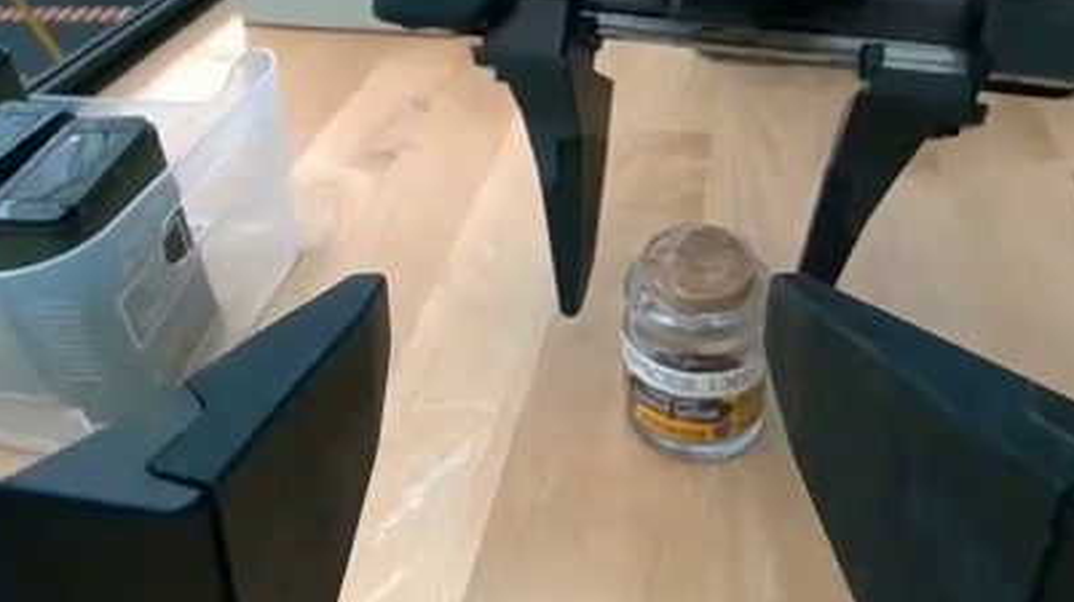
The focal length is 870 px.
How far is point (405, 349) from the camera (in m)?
0.30
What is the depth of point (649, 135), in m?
0.40
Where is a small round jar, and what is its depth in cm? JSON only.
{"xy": [697, 276], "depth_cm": 22.9}
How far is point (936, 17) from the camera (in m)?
0.21
